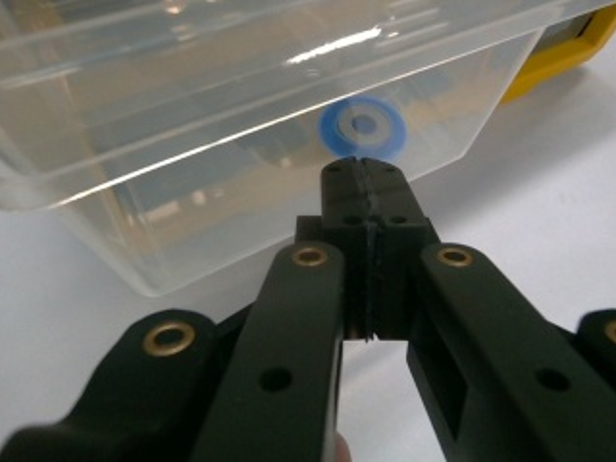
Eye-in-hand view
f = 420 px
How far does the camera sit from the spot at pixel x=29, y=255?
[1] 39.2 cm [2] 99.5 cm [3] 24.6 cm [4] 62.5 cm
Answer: [3] 24.6 cm
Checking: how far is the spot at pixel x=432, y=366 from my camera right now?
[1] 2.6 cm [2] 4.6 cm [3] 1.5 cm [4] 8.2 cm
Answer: [4] 8.2 cm
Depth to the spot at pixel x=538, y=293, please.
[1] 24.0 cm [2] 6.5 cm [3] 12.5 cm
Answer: [1] 24.0 cm
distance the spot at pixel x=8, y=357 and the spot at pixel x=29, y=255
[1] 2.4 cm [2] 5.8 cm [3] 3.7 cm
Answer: [2] 5.8 cm
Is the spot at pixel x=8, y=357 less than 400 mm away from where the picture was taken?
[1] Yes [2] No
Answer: [1] Yes
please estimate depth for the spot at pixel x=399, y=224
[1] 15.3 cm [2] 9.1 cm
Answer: [2] 9.1 cm
